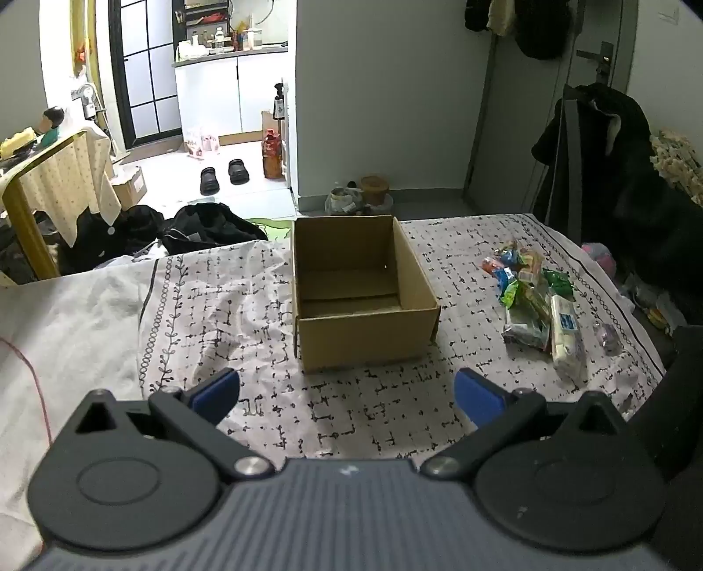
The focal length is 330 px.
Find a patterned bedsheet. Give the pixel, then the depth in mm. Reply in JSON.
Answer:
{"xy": [273, 308], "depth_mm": 473}

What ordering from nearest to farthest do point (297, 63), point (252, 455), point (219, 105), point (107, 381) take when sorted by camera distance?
point (252, 455) → point (107, 381) → point (297, 63) → point (219, 105)

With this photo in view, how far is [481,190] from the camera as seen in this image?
1.553m

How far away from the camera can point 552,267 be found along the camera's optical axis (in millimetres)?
550

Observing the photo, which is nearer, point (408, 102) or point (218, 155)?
point (408, 102)

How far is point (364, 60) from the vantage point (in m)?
1.118

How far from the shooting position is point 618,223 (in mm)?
481

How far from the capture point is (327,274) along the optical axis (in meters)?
0.512

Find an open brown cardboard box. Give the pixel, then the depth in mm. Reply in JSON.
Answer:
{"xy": [360, 294], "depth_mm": 484}

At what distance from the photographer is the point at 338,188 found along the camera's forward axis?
55.90 inches

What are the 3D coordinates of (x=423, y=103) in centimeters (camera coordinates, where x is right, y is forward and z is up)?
(34.9, 131.5, 88.4)

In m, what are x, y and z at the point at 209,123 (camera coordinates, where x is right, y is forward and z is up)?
(-1.085, 2.136, 1.322)

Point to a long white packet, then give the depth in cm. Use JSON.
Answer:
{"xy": [567, 341], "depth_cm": 39.3}

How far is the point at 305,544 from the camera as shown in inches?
1.55

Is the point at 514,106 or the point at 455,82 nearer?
the point at 514,106

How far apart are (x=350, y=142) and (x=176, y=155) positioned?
164.9 centimetres

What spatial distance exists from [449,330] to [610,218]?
0.451 metres

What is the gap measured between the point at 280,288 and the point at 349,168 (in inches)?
44.69

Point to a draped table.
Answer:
(57, 176)

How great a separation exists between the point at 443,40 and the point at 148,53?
2512 millimetres

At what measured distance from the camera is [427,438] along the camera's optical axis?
0.331 meters
